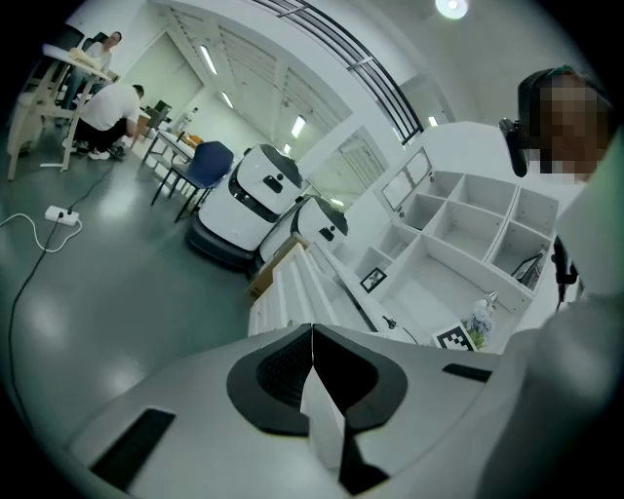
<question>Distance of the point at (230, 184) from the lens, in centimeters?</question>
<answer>96.0</answer>
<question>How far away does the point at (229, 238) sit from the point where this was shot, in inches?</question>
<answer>43.1</answer>
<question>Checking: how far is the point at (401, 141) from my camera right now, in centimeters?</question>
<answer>193.0</answer>
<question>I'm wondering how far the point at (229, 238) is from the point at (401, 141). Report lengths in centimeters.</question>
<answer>291.2</answer>
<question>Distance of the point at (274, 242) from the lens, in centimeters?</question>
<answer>136.0</answer>
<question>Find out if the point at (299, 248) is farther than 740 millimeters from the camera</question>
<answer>nope</answer>
